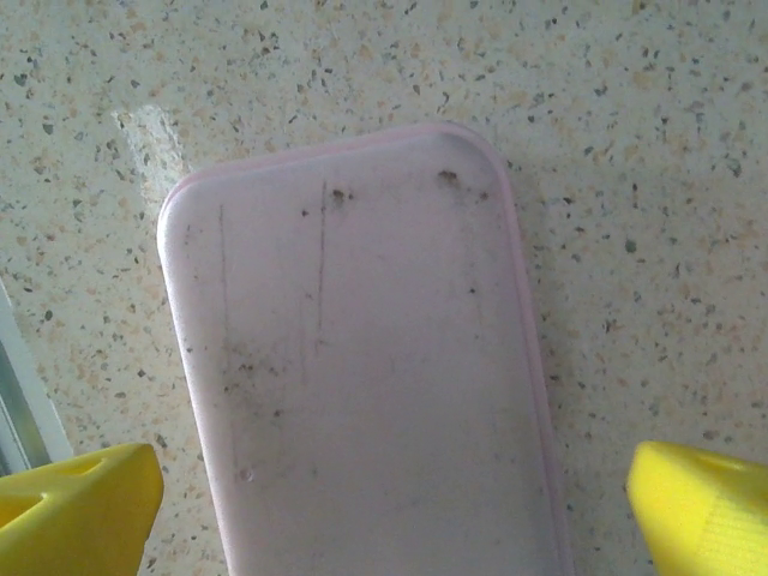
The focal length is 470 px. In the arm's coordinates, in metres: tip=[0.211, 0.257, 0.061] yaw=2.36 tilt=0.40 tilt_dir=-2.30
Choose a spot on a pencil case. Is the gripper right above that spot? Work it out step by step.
Pencil case: at (360, 384)
Spot straight below the gripper: (394, 421)
Error right in the image ~ -0.008 m
Error up in the image ~ 0.010 m
Image right, in the arm's axes = (cos(yaw), sin(yaw)) = (cos(2.36), sin(2.36)) = (-0.710, 0.704)
Image up, in the arm's axes = (-sin(yaw), cos(yaw)) = (-0.704, -0.710)
Move = error right * image right + error up * image up = -0.008 * (-0.710, 0.704) + 0.010 * (-0.704, -0.710) = (-0.001, -0.013) m
Target = tip + move = (0.211, 0.257) + (-0.001, -0.013) = (0.210, 0.244) m
Distance to move = sqrt((-0.001)**2 + (-0.013)**2) = 0.013 m
Lined up (within 0.02 m)? 0.013 < 0.02, so yes
